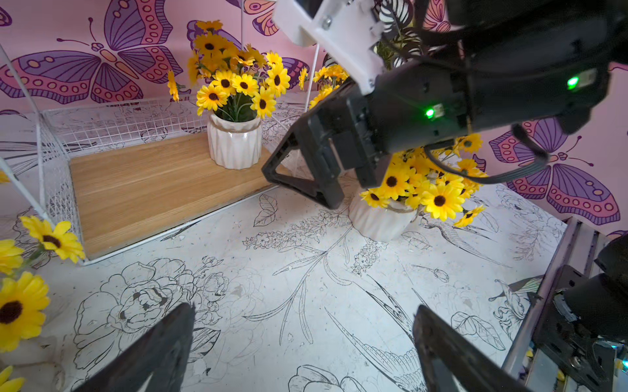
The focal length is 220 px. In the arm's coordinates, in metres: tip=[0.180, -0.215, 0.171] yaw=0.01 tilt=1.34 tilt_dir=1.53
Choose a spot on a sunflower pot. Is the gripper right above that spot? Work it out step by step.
Sunflower pot: pixel (234, 139)
Where the gripper would land: below the picture
Offset right in the picture: about -0.093 m
Offset up in the picture: about 0.272 m
Picture right, in the arm's axes = (cos(yaw), sin(yaw)) = (cos(0.01), sin(0.01)) = (1.000, 0.010)
Picture up, in the arm's axes = (-sin(yaw), cos(yaw)) = (-0.010, 1.000)
Move = offset right * picture right + offset up * picture up = -0.093 * (1.000, 0.010) + 0.272 * (-0.010, 1.000) = (-0.096, 0.271) m
Goal = tip + move = (0.180, -0.215) + (-0.096, 0.271) = (0.084, 0.056) m
Distance to move = sqrt((-0.096)^2 + 0.271^2) = 0.288 m
Lined up (within 0.02 m)? 0.288 >= 0.02, so no
